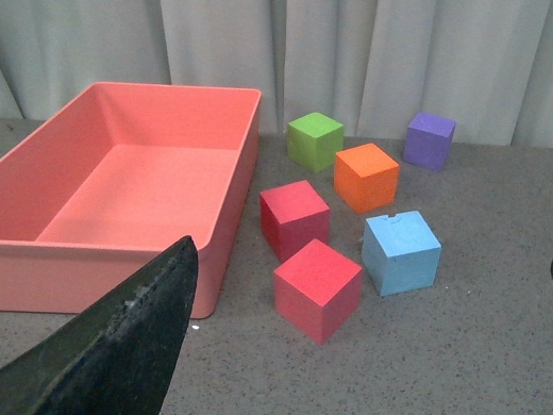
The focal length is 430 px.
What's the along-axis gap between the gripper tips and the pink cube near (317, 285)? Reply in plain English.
Projected onto the approach axis, the distance from the fingertips to the pink cube near (317, 285) comes to 7.8in.
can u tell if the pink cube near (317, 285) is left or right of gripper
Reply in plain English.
To line up with the pink cube near (317, 285), the gripper must shift left.
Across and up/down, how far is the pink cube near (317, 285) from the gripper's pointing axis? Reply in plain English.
To center the pink cube near (317, 285) on the tool axis, the gripper moves 0.9in to the left and 8.1in down.
